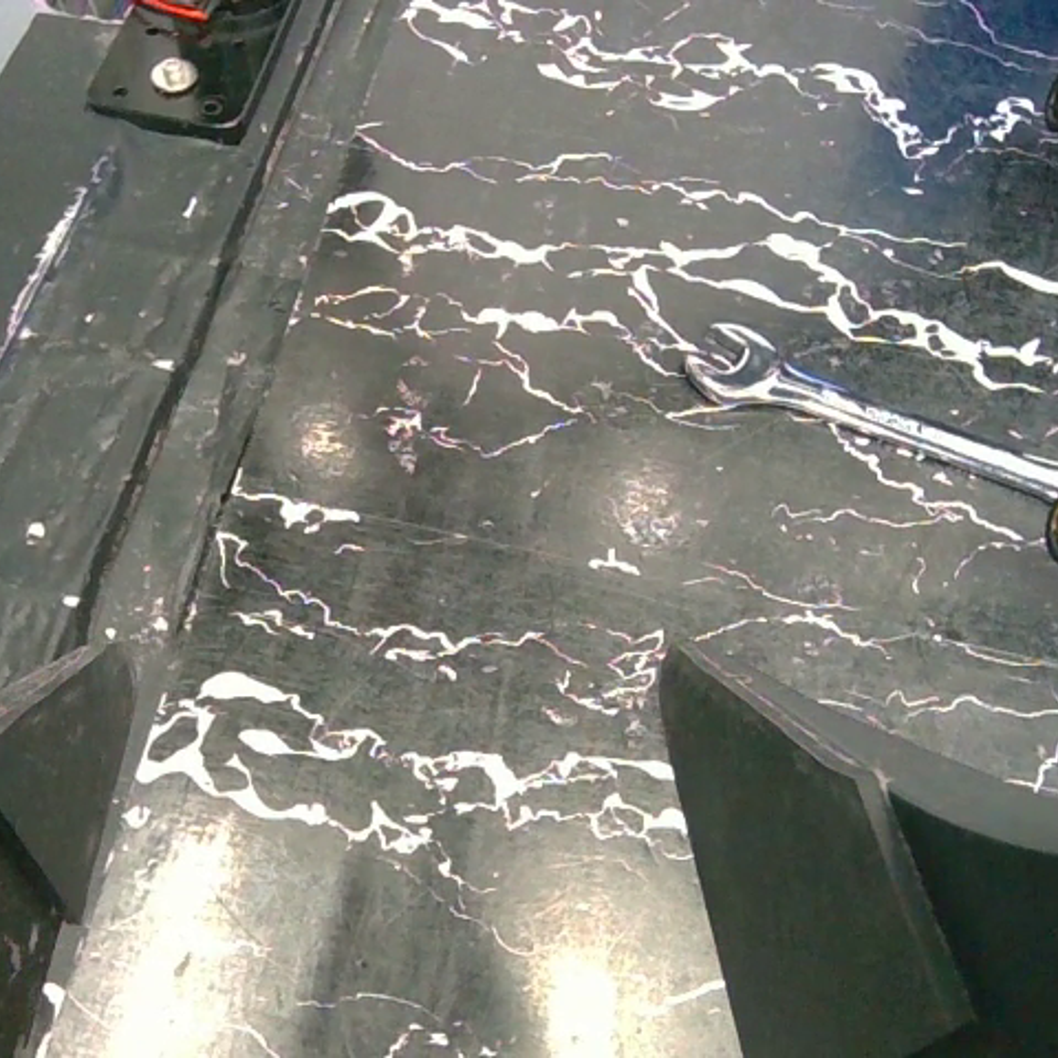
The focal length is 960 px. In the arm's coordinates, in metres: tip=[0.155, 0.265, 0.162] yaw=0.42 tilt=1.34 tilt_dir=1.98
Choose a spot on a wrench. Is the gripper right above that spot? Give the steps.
Wrench: pixel (739, 375)
Where the gripper would land: (379, 829)
Gap right in the picture ≈ 0.131 m
Gap up in the picture ≈ 0.158 m
Picture right, in the arm's axes = (cos(yaw), sin(yaw)) = (cos(0.42), sin(0.42)) = (0.913, 0.408)
Picture up, in the arm's axes = (-sin(yaw), cos(yaw)) = (-0.408, 0.913)
Move = gap right · picture right + gap up · picture up = 0.131 · (0.913, 0.408) + 0.158 · (-0.408, 0.913) = (0.055, 0.198) m
New position = tip + move = (0.155, 0.265) + (0.055, 0.198) = (0.210, 0.463) m
Distance to move = √(0.055² + 0.198²) = 0.205 m
Lined up (within 0.02 m)? 0.205 ≥ 0.02, so no
